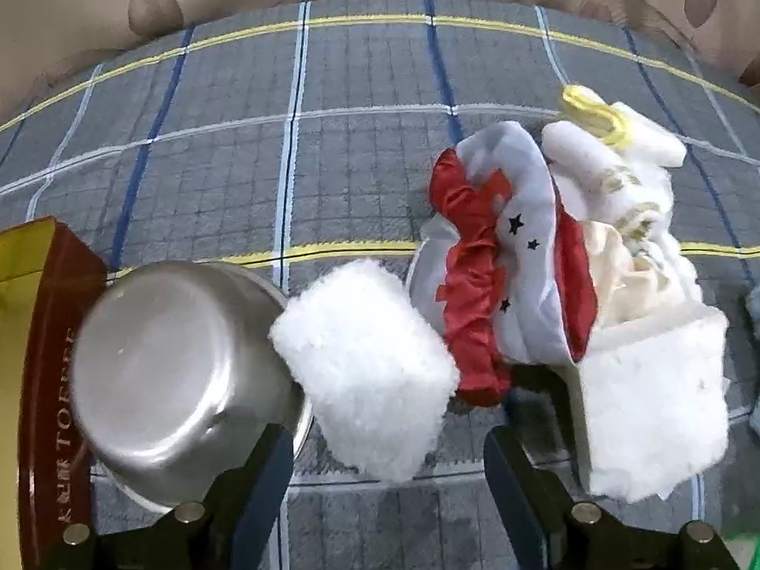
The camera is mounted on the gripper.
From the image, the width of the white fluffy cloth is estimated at 5 cm.
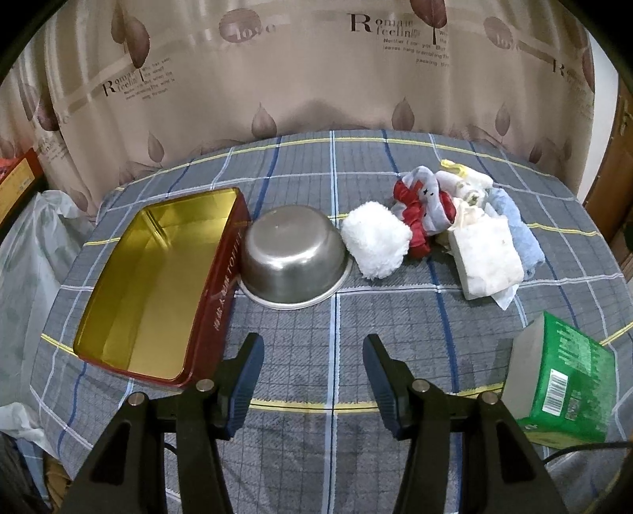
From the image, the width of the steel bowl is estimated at 11 cm.
